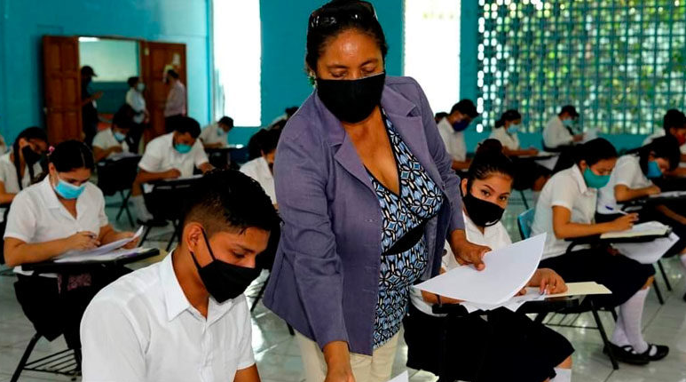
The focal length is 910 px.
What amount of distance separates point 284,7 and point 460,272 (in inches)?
499

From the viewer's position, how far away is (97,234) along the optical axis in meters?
4.00

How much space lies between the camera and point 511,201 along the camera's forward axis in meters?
9.98

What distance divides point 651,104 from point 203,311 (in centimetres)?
1105

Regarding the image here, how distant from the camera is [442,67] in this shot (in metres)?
13.5

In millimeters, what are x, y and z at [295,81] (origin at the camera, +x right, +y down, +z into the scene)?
(-757, -1764, 14577)

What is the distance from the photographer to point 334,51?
1.88 m

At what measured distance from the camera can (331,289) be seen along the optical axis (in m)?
1.80

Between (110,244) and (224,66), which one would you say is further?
(224,66)

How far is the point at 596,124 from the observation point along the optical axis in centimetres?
1224

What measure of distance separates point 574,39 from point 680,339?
8.03 m

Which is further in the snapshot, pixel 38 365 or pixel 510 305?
pixel 38 365

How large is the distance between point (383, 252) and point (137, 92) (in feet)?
39.3

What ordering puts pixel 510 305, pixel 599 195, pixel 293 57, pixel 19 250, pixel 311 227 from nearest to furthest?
pixel 311 227 < pixel 510 305 < pixel 19 250 < pixel 599 195 < pixel 293 57

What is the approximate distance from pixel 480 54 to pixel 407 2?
5.72ft

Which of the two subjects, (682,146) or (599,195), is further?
(682,146)

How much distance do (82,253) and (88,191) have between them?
1.49ft

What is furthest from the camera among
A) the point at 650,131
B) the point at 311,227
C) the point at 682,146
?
the point at 650,131

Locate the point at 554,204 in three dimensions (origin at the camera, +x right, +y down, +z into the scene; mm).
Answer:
(1008, 66, 4325)

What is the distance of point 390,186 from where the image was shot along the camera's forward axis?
6.55 ft

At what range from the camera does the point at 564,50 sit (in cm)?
1216

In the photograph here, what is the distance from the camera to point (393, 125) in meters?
2.09

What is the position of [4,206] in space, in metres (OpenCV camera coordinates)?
(-2.03, 0.09, 5.42)
